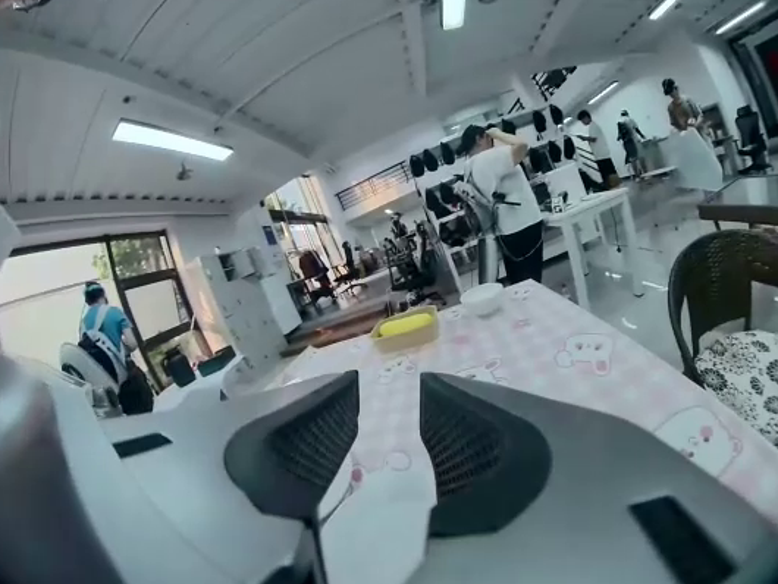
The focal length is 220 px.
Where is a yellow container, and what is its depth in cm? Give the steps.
Location: (394, 333)
Edge pixels: (373, 341), (437, 320)
Span in pixels = √((437 − 373)² + (341 − 320)²) = 67 px
Real span ≈ 15.4 cm
Depth = focal length × real span / span in pixels = 220 × 15.4 / 67 = 50.6 cm
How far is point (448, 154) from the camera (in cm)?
233.5
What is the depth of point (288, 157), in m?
3.004
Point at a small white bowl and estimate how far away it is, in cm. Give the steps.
Location: (482, 300)
Edge pixels: (461, 300), (501, 300)
Span in pixels = 501 − 461 = 40 px
Real span ≈ 8.8 cm
Depth = focal length × real span / span in pixels = 220 × 8.8 / 40 = 48.4 cm
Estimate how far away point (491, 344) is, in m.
0.361
